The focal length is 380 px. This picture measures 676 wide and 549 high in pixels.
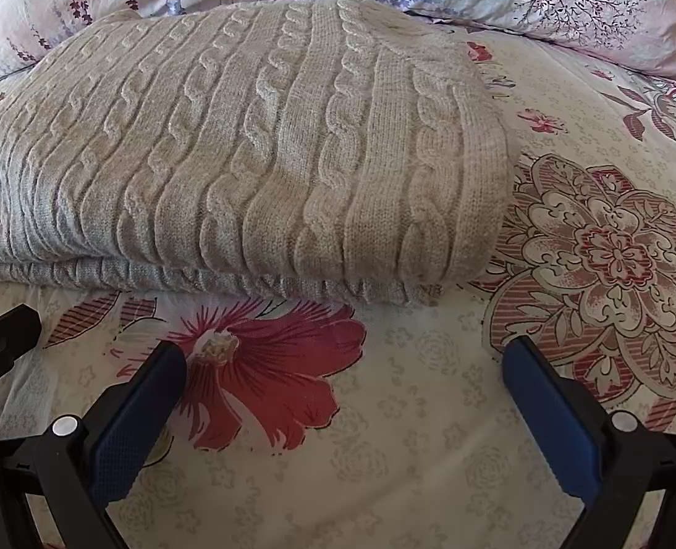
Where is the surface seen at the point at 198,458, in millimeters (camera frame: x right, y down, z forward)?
(-38, 51, 91)

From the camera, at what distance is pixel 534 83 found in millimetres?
208

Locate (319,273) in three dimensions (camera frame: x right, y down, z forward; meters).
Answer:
(-0.005, 0.000, 0.097)

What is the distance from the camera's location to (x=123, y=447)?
0.069m

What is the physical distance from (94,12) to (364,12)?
0.890 ft

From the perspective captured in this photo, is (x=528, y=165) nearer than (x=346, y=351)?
No

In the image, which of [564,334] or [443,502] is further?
[564,334]

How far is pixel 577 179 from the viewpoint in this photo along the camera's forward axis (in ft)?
0.510

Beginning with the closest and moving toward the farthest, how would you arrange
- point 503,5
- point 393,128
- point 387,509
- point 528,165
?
point 387,509
point 393,128
point 528,165
point 503,5

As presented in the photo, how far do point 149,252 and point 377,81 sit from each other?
9.2cm

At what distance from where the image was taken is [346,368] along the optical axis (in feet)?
0.350

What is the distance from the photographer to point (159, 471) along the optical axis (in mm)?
87

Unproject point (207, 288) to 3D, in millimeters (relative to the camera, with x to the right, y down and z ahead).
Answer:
(-40, 5, 114)

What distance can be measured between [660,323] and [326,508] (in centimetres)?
13.6

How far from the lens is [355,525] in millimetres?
81

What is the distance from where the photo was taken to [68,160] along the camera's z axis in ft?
0.321

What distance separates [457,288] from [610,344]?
2.42 inches

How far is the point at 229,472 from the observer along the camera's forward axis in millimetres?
89

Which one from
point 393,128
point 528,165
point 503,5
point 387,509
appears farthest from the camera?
point 503,5

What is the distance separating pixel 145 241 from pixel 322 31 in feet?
0.384

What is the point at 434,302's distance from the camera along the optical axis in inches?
4.66

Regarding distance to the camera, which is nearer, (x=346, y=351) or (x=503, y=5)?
(x=346, y=351)

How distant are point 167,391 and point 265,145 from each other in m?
0.074
